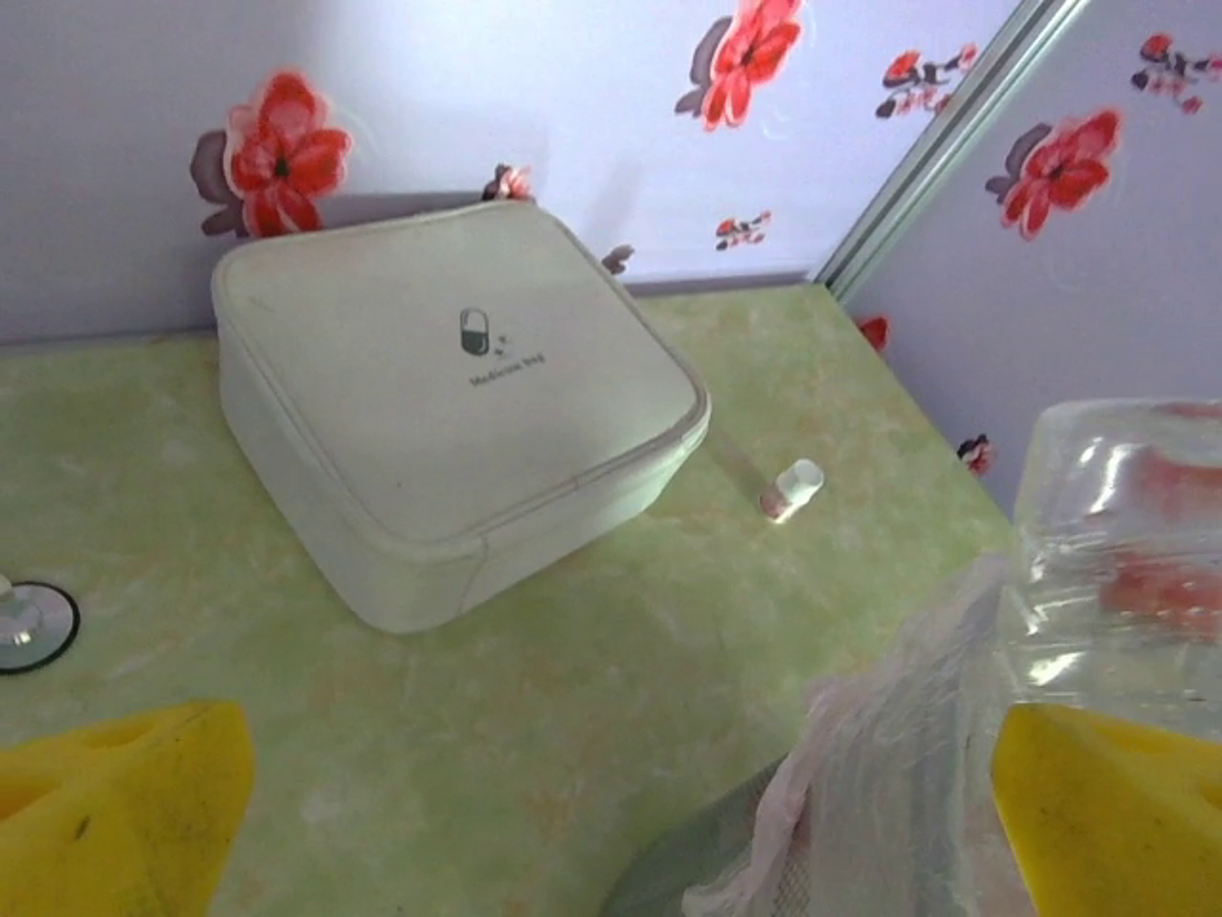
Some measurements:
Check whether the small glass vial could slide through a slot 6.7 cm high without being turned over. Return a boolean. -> true
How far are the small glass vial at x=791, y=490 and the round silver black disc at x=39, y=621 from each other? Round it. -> 46 cm
